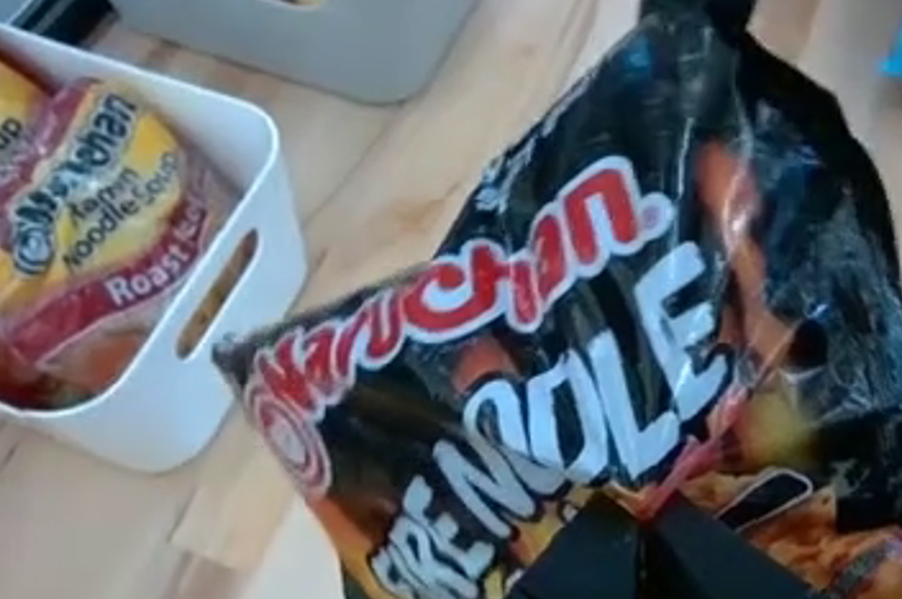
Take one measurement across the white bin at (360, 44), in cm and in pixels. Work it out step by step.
Physical size ≈ 18.5 cm
Edges: (117, 12), (474, 8)
Apparent size = sqrt((474 - 117)^2 + (12 - 8)^2) = 357 px
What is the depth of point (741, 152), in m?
0.109
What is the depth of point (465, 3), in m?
0.442
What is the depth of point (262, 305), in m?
0.349
